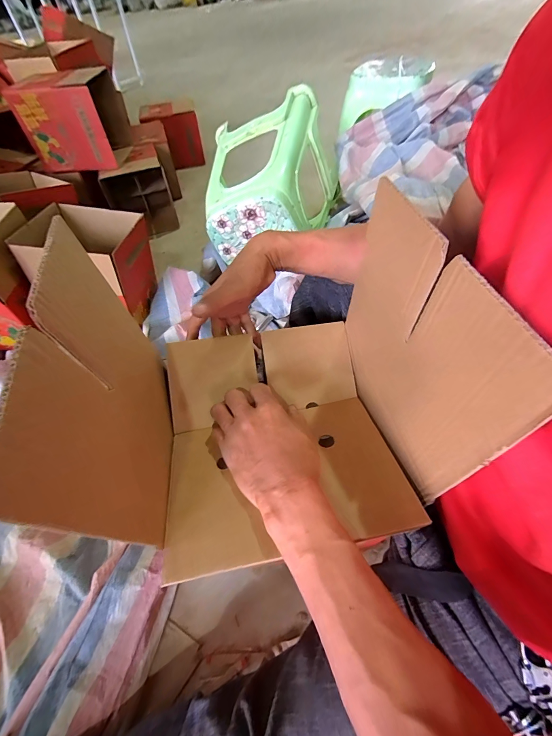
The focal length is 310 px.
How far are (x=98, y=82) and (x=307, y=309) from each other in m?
1.510

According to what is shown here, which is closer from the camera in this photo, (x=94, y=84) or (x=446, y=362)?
(x=446, y=362)

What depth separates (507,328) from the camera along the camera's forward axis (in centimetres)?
17.6

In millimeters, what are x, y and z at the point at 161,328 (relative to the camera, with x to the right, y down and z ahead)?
(-373, -120, 1005)

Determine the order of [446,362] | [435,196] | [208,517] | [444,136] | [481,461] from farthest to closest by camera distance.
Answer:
[444,136]
[435,196]
[208,517]
[446,362]
[481,461]

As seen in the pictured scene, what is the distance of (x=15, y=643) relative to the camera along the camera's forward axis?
1.698 ft

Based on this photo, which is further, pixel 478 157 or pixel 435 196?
pixel 435 196

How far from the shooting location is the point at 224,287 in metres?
0.369

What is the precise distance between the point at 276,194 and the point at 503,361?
87.7 centimetres

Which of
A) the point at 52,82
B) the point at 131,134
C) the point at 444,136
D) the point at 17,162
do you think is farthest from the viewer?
the point at 131,134

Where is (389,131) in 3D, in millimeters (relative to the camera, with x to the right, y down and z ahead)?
(422, -874, 1229)

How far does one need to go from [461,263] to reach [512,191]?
6.3 centimetres

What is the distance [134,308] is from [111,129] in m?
1.117

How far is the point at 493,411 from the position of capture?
7.62 inches

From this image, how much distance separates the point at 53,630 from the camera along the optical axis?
538 mm

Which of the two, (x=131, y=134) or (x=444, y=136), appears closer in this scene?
(x=444, y=136)

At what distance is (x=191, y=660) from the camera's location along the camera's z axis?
1.657ft

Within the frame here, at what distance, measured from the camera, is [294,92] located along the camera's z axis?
1073 mm

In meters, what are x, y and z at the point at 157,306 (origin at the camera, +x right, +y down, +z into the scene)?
(-0.406, -0.200, 1.060)

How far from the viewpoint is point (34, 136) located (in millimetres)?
1296

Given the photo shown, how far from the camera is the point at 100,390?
24.8 cm

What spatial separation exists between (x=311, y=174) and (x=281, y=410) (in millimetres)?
1978

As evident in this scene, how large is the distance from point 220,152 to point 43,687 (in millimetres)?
1431
